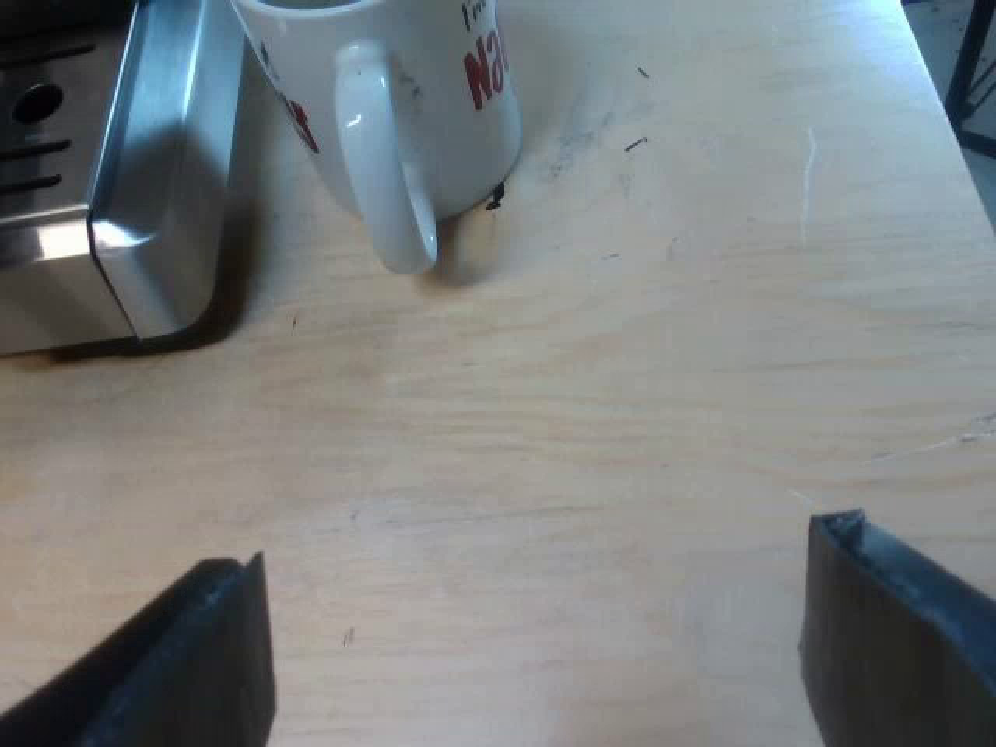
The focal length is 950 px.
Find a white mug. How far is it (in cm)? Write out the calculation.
Location: (397, 109)
Opposite edges: (306, 147), (503, 40)
Size in pixels = sqrt((503 - 306)^2 + (147 - 40)^2) = 224 px
True size ≈ 7.7 cm
Depth = focal length * true size / size in pixels = 950 * 7.7 / 224 = 32.7 cm
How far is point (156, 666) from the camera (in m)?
0.080
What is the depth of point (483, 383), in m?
0.317
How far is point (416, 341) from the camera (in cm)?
32.9
